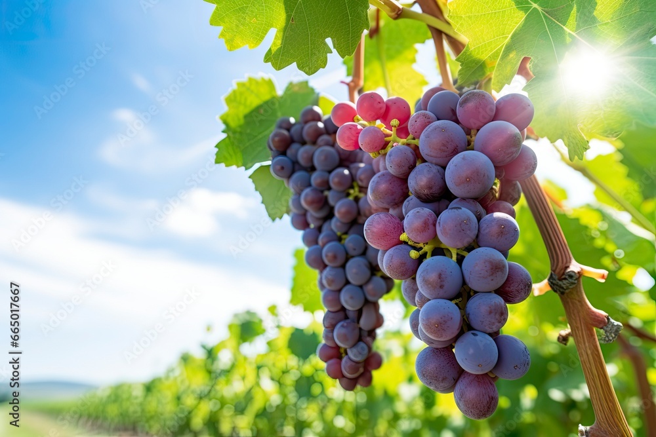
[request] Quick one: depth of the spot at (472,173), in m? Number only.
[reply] 0.223
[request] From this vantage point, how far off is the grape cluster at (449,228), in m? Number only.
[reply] 0.219
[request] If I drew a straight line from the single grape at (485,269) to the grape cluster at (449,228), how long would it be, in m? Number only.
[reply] 0.021
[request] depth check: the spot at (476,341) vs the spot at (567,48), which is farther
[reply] spot at (567,48)
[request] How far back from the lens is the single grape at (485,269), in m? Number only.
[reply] 0.213
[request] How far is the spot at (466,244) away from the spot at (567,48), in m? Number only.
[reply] 0.119
